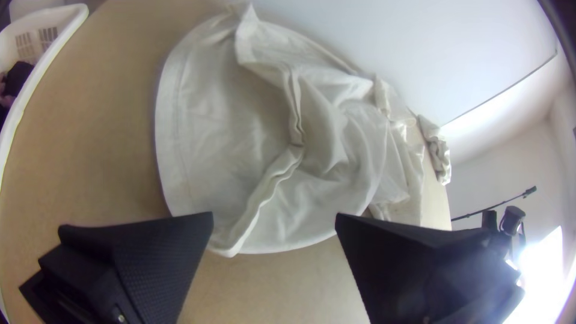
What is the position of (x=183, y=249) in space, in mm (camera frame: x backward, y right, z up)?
(-70, -41, -35)

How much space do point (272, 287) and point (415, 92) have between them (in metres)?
0.961

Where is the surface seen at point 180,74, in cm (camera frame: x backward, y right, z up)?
(-22.3, -13.6, 11.4)

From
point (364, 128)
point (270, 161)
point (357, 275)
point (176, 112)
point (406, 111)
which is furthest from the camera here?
point (406, 111)

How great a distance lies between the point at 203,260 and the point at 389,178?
34.9 cm

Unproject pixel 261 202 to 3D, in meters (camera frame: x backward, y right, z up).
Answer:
(-0.198, -0.025, -0.040)

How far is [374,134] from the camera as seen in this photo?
38.6 cm

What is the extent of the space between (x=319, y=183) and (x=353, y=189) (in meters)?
0.054

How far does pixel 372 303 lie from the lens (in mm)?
65

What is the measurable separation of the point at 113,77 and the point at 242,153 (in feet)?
0.639

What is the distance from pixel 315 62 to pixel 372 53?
1.191 ft

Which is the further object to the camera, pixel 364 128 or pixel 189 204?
pixel 364 128

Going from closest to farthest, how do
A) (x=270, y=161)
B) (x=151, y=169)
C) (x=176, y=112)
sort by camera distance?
(x=151, y=169)
(x=176, y=112)
(x=270, y=161)

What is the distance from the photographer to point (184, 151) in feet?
0.649

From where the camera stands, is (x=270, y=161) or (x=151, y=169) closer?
(x=151, y=169)

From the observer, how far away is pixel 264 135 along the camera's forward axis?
26.3 centimetres

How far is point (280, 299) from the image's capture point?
196 millimetres

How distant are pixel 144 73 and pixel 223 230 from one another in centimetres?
21.3

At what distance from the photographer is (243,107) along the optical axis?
0.858 ft

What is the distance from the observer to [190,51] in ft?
0.801

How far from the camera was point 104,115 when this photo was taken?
154 mm

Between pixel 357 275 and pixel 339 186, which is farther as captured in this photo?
pixel 339 186

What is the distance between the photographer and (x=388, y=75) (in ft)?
2.347
